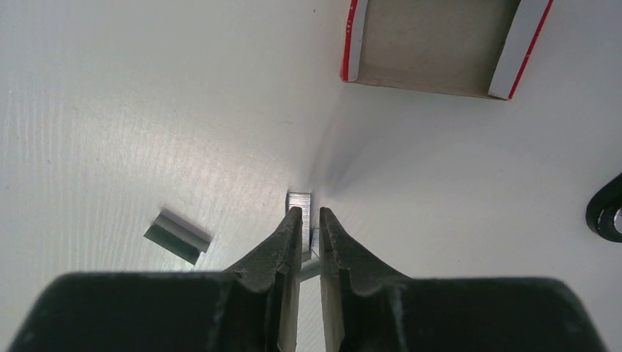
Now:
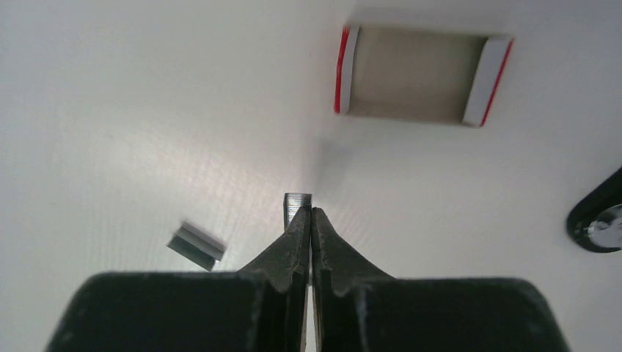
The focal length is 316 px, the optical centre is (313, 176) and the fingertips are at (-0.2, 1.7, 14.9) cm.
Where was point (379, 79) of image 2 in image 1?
[393, 40]
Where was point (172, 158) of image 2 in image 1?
[149, 135]
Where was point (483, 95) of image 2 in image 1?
[515, 59]
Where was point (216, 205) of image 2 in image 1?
[200, 189]
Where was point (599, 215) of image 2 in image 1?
out of view
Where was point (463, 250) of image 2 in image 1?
[471, 242]
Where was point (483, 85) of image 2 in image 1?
[515, 46]
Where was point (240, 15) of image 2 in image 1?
out of view
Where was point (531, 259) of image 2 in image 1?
[543, 250]
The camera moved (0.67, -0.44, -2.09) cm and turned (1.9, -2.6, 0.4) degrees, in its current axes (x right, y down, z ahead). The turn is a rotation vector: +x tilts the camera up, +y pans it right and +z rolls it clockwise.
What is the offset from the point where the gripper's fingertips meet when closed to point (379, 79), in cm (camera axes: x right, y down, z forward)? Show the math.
Match in image 1: (393, 40)
Lens distortion: small
Corrected for the turn = (393, 40) rotated by (-1.9, 2.6, -0.4) degrees = (406, 50)
Parallax in y = 50 - 79 = -29 px
Pixels from centre = 50 - 176 = -126 px
Depth = (focal length × move down - pixels from centre × move ahead) / parallax = (316 × (-0.44) - (-126) × (-2.09)) / (-29) = (-139.04 - 263.34) / (-29) = -402.38 / (-29) = 13.9 cm
Right of the camera = (x - centre x) × depth / focal length = (379 - 313) × 13.9 / 316 = 2.9 cm
Down from the camera = (y - centre y) × depth / focal length = (79 - 176) × 13.9 / 316 = -4.3 cm
Offset = (right, down, depth) - fingertips = (2.9, -4.3, 13.9) - (-0.2, 1.7, 14.9) = (3.1, -6.0, -1.0) cm
Between the fingers? no
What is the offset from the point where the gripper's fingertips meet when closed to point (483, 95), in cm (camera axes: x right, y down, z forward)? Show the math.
Match in image 1: (515, 59)
Lens distortion: small
Corrected for the turn = (515, 59) rotated by (-1.9, 2.6, -0.4) degrees = (532, 66)
Parallax in x = 532 - 483 = 49 px
Pixels from centre = 532 - 313 = 219 px
Depth = (focal length × move right - pixels from centre × move ahead) / parallax = (316 × 0.67 - 219 × (-2.09)) / 49 = (211.72 - (-457.71)) / 49 = 669.43 / 49 = 13.7 cm
Right of the camera = (x - centre x) × depth / focal length = (483 - 313) × 13.7 / 316 = 7.4 cm
Down from the camera = (y - centre y) × depth / focal length = (95 - 176) × 13.7 / 316 = -3.5 cm
Offset = (right, down, depth) - fingertips = (7.4, -3.5, 13.7) - (-0.2, 1.7, 14.9) = (7.6, -5.2, -1.2) cm
Between the fingers? no
